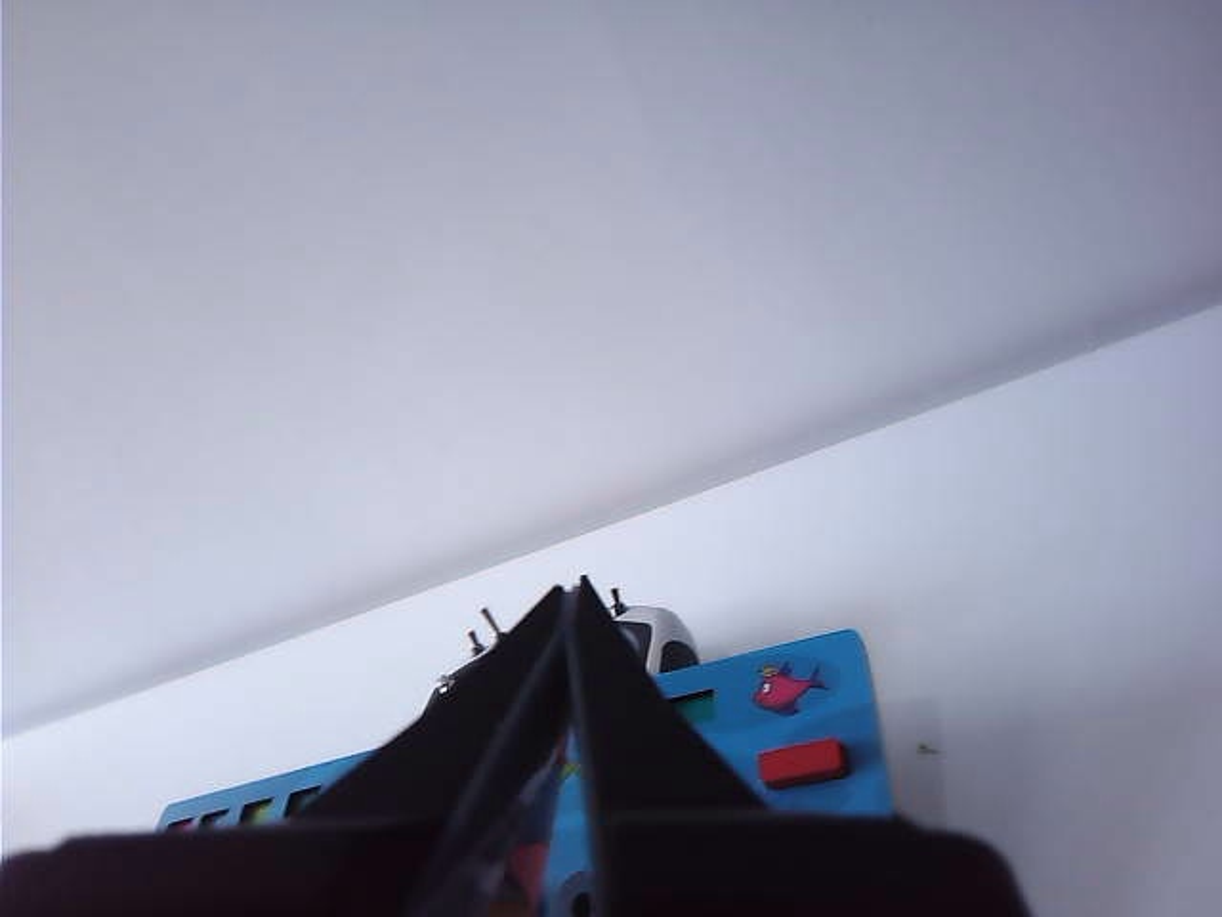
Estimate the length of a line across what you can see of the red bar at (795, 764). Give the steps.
Real size ≈ 3.4 cm
Opposite edges: (759, 771), (847, 755)
Size in pixels = √((847 - 759)² + (771 - 755)²) = 89 px
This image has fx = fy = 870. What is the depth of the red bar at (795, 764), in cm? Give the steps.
Distance = focal length · real size / size in pixels = 870 · 3.4 / 89 = 33.2 cm
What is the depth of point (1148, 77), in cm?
49.6
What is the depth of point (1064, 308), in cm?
58.3
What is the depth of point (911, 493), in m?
0.543
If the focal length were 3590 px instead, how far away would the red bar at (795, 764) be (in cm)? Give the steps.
Distance = focal length · real size / size in pixels = 3590 · 3.4 / 89 = 137.1 cm
